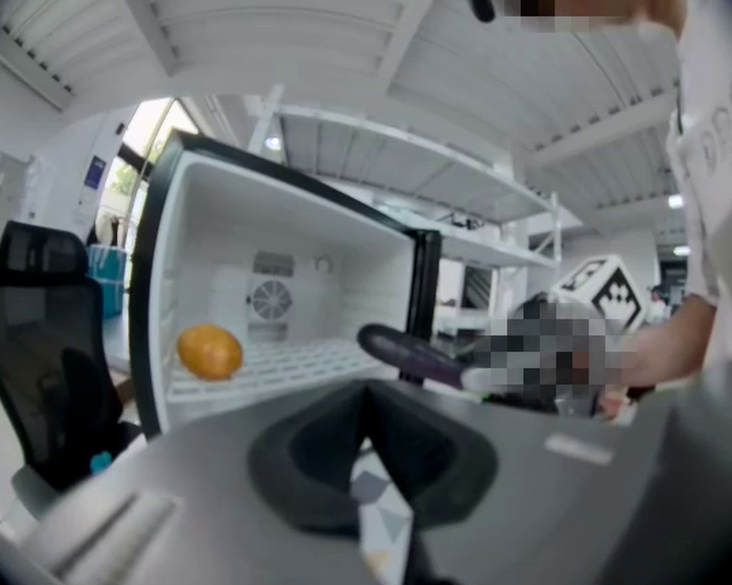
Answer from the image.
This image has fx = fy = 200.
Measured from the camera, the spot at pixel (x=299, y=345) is 39.7 cm away.
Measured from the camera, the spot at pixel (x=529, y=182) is 204.9 cm away.
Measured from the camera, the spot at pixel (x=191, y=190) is 16.8 cm away.
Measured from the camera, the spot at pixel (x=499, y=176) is 98.1 cm away.
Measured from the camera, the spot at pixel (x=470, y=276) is 366.7 cm away.
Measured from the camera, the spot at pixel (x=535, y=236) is 317.8 cm away.
